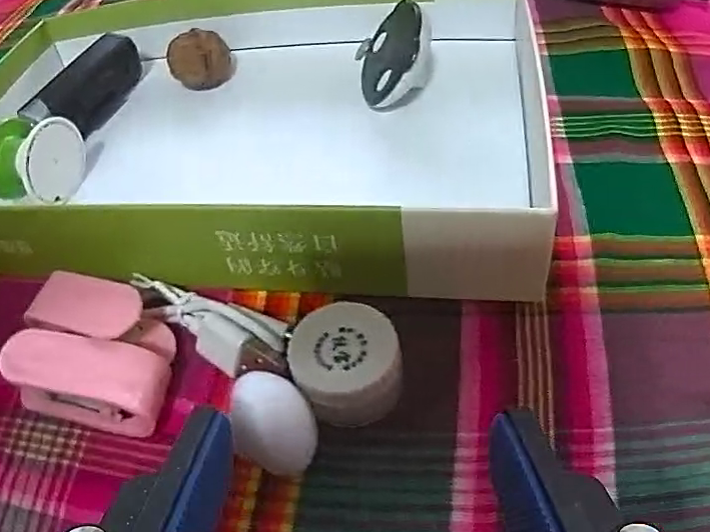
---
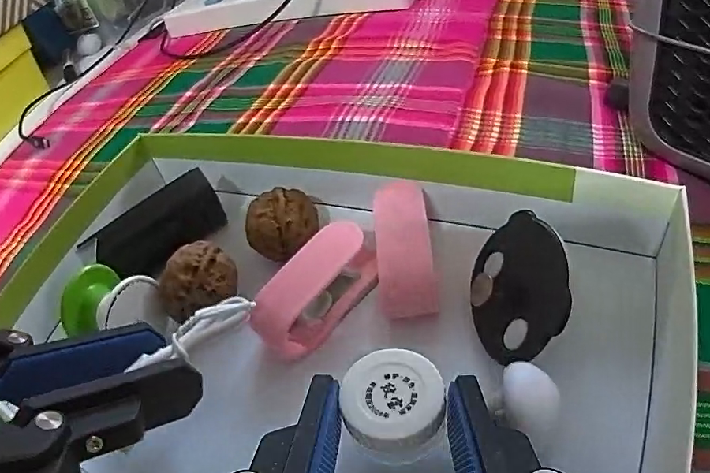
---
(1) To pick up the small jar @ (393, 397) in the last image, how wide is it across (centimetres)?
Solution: 2.7 centimetres.
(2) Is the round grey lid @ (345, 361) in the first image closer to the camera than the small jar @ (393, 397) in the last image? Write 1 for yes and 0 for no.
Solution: 0
